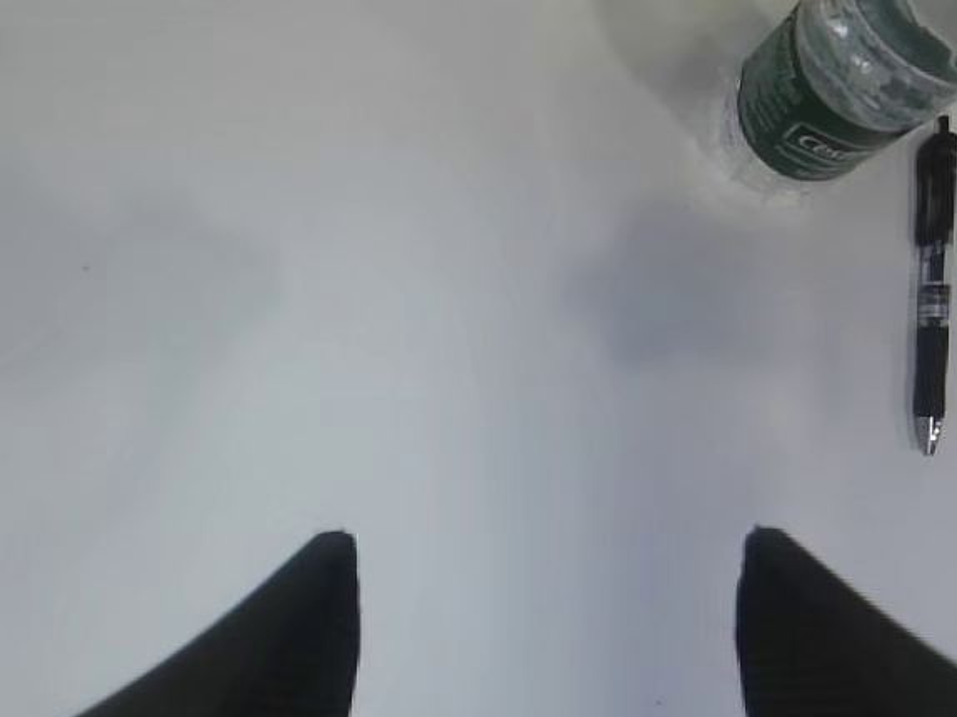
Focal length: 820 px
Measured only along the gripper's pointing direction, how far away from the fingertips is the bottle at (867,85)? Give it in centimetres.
17.1 centimetres
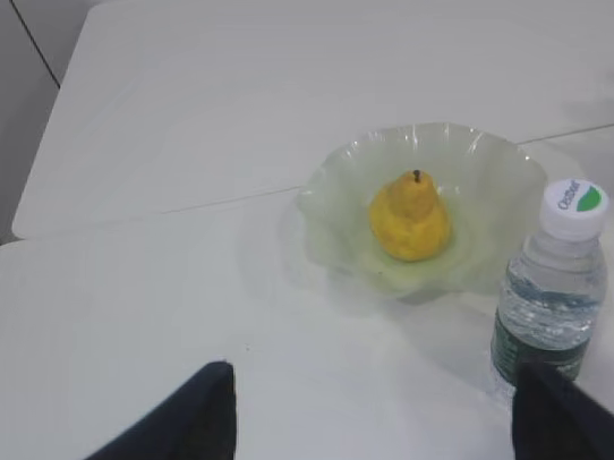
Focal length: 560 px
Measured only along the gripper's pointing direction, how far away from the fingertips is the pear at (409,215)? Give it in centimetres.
33.7 centimetres
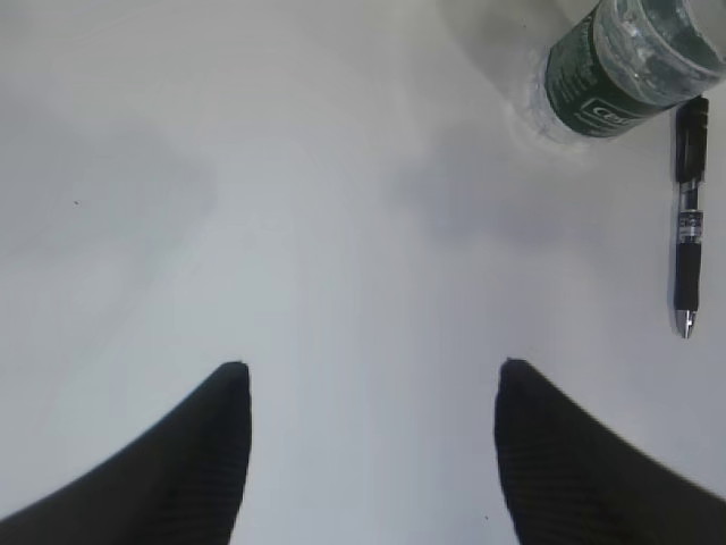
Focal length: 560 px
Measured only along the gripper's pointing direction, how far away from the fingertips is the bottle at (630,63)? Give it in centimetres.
14.5 centimetres
